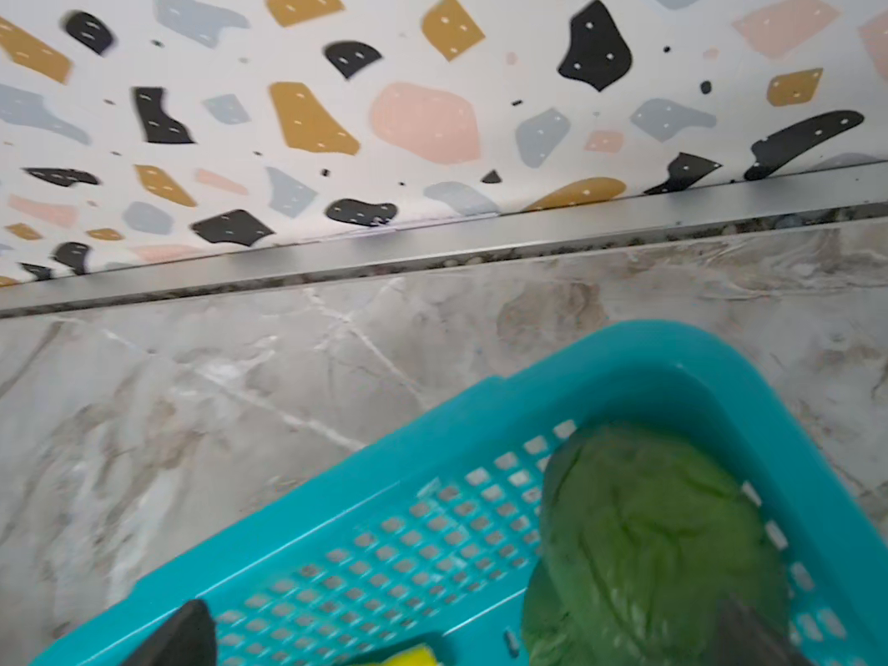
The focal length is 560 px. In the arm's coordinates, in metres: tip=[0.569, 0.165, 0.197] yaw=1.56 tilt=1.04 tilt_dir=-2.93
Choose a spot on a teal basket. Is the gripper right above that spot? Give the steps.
Teal basket: pixel (389, 557)
Where the gripper would land: (567, 643)
Error right in the picture ≈ -0.058 m
Error up in the picture ≈ 0.025 m
Picture right, in the arm's axes = (cos(yaw), sin(yaw)) = (cos(1.56), sin(1.56)) = (0.011, 1.000)
Picture up, in the arm's axes = (-sin(yaw), cos(yaw)) = (-1.000, 0.011)
Move = error right · picture right + error up · picture up = -0.058 · (0.011, 1.000) + 0.025 · (-1.000, 0.011) = (-0.026, -0.058) m
Target = tip + move = (0.569, 0.165) + (-0.026, -0.058) = (0.543, 0.107) m
Distance to move = √((-0.026)² + (-0.058)²) = 0.064 m
Lined up (within 0.02 m)? 0.064 ≥ 0.02, so no
